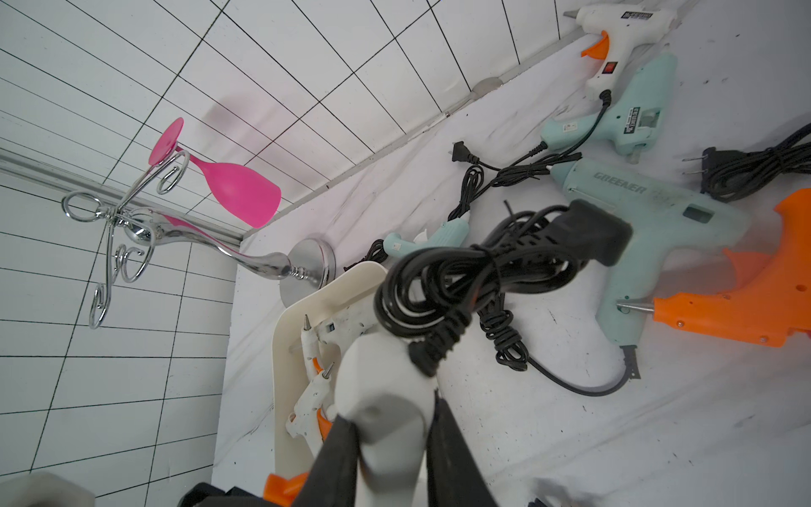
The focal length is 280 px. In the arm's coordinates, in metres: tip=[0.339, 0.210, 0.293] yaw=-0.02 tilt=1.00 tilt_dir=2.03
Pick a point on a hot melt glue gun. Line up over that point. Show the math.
Hot melt glue gun: at (674, 217)
Spot straight below the gripper: (545, 389)
Offset right in the picture ≈ 0.134 m
Offset up in the picture ≈ 0.137 m
Picture right, in the arm's axes = (cos(yaw), sin(yaw)) = (cos(-0.02), sin(-0.02)) = (1.000, -0.020)
Picture up, in the arm's axes = (-sin(yaw), cos(yaw)) = (0.020, 1.000)
Move = offset right × picture right + offset up × picture up = 0.134 × (1.000, -0.020) + 0.137 × (0.020, 1.000) = (0.137, 0.134) m
New position = tip + move = (0.339, 0.210) + (0.137, 0.134) = (0.476, 0.344) m
Length of the move = √(0.137² + 0.134²) = 0.192 m
Lined up before the move (within 0.02 m)? 0.192 ≥ 0.02, so no
